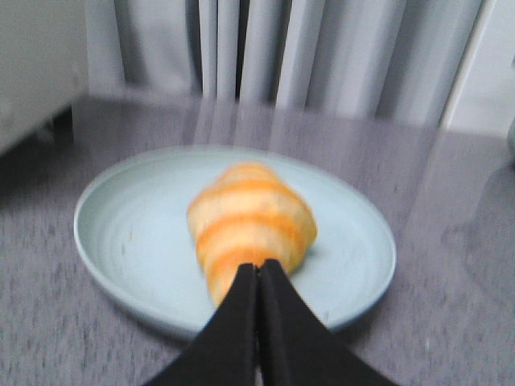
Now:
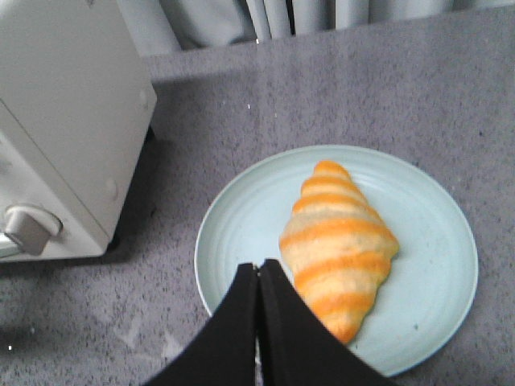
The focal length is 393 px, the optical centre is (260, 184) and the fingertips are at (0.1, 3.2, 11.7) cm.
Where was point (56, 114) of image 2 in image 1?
out of view
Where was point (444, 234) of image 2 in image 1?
[362, 243]
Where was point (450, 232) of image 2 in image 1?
[368, 242]
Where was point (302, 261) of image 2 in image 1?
[212, 216]
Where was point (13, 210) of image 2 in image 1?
out of view
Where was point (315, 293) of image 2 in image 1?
[220, 245]
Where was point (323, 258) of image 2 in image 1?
[237, 213]
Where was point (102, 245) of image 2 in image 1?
out of view
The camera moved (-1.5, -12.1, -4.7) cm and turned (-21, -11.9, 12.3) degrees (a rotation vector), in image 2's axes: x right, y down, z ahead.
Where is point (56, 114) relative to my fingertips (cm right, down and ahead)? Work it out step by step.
In image 1: out of view, so can't triangulate
Estimated depth: about 26.2 cm
Right of the camera = (x - centre x) * depth / focal length = (56 - 260) * 26.2 / 393 = -13.6 cm
Down from the camera = (y - centre y) * depth / focal length = (114 - 184) * 26.2 / 393 = -4.7 cm
From the fingertips = (right, down, depth) - fingertips = (-13.6, -4.7, 26.2) - (0.1, 3.2, 11.7) = (-13.7, -7.9, 14.5) cm
Between the fingers? no
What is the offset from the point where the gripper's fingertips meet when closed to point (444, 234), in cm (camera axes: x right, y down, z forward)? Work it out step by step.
In image 1: (362, 243)
Lens distortion: small
Corrected for the turn = (362, 243) rotated by (21, 11.9, -12.3) degrees = (455, 61)
Shift in y = 61 - 234 = -173 px
Pixels from centre = 61 - 184 = -123 px
Depth = (focal length * move down - pixels from centre * move ahead) / shift = (393 * (-12.1) - (-123) * (-4.7)) / (-173) = (-4755.3 - 578.1) / (-173) = -5333.4 / (-173) = 30.8 cm
Right of the camera: about 14.3 cm
Down from the camera: about 3.9 cm
From the fingertips = (right, down, depth) - fingertips = (14.3, 3.9, 30.8) - (0.1, 3.2, 11.7) = (14.2, 0.7, 19.1) cm
Between the fingers? no
